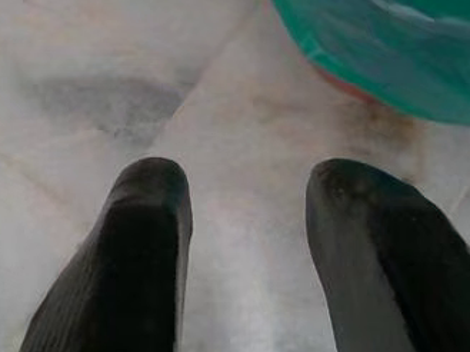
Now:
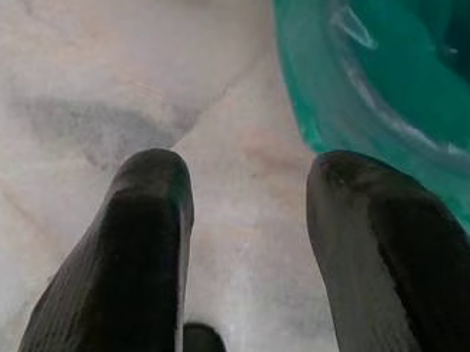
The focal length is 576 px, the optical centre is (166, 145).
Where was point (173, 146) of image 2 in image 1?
[180, 106]
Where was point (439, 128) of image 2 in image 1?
[430, 3]
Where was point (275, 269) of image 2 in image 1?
[295, 207]
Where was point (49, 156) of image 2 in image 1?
[62, 131]
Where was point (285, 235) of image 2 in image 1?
[299, 173]
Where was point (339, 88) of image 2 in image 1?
out of view
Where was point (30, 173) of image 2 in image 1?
[46, 150]
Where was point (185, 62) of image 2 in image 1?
[180, 26]
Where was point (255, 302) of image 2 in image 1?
[280, 241]
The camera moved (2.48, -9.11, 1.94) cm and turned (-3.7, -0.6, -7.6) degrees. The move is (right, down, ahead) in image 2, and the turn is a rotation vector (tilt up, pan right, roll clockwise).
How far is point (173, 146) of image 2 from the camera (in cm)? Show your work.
In image 1: (180, 106)
Lens distortion: small
Corrected for the turn = (180, 106) rotated by (3.7, 0.6, 7.6) degrees = (194, 71)
Disparity in y = 71 - 146 = -75 px
Pixels from centre = 71 - 145 = -74 px
Depth = (focal length * move down - pixels from centre * move ahead) / disparity = (576 * (-9.11) - (-74) * 1.94) / (-75) = (-5247.36 - (-143.56)) / (-75) = -5103.8 / (-75) = 68.1 cm
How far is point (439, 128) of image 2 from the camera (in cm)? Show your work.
In image 1: (430, 3)
Lens distortion: small
Corrected for the turn = (430, 3) rotated by (3.7, 0.6, 7.6) degrees = (461, 0)
Disparity in y = 0 - 128 = -128 px
Pixels from centre = 0 - 145 = -145 px
Depth = (focal length * move down - pixels from centre * move ahead) / disparity = (576 * (-9.11) - (-145) * 1.94) / (-128) = (-5247.36 - (-281.3)) / (-128) = -4966.06 / (-128) = 38.8 cm
